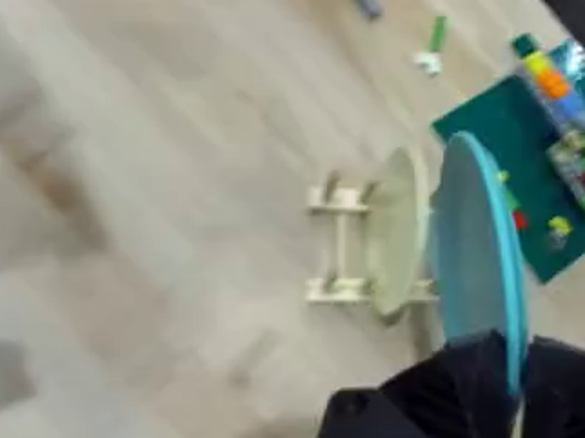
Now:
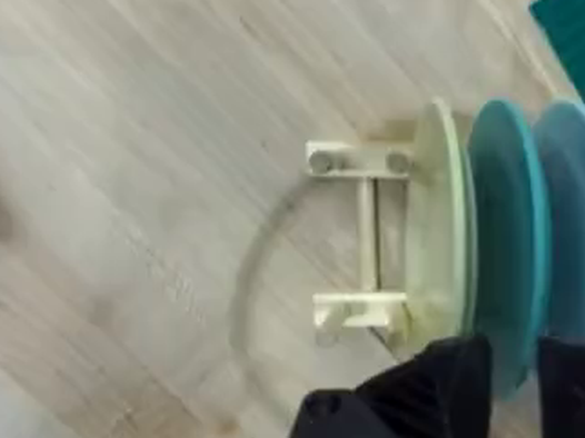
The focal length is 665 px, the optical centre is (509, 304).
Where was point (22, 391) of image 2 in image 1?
[96, 357]
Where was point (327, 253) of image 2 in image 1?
[314, 262]
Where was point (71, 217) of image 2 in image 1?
[146, 237]
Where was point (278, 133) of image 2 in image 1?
[284, 189]
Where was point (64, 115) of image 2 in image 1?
[149, 176]
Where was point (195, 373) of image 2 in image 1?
[222, 342]
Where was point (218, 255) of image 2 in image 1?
[243, 262]
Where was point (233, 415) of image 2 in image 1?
[247, 371]
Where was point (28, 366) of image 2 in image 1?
[103, 338]
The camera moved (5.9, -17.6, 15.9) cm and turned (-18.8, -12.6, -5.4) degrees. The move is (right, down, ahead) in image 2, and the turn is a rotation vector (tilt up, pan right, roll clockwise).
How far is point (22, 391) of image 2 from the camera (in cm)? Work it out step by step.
In image 1: (96, 357)
Lens distortion: small
Without the rotation = (96, 357) rotated by (18.8, 12.6, 5.4) degrees = (274, 110)
Disparity in y = 110 - 391 = -281 px
Pixels from centre = 110 - 304 = -194 px
Depth = (focal length · move down - pixels from centre · move ahead) / disparity = (665 · (-17.6) - (-194) · 15.9) / (-281) = (-11704 - (-3084.6)) / (-281) = -8619.4 / (-281) = 30.7 cm
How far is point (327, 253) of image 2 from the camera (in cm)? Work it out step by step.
In image 1: (314, 262)
Lens distortion: small
Without the rotation = (314, 262) rotated by (18.8, 12.6, 5.4) degrees = (473, 23)
Disparity in y = 23 - 253 = -230 px
Pixels from centre = 23 - 304 = -281 px
Depth = (focal length · move down - pixels from centre · move ahead) / disparity = (665 · (-17.6) - (-281) · 15.9) / (-230) = (-11704 - (-4467.9)) / (-230) = -7236.1 / (-230) = 31.5 cm
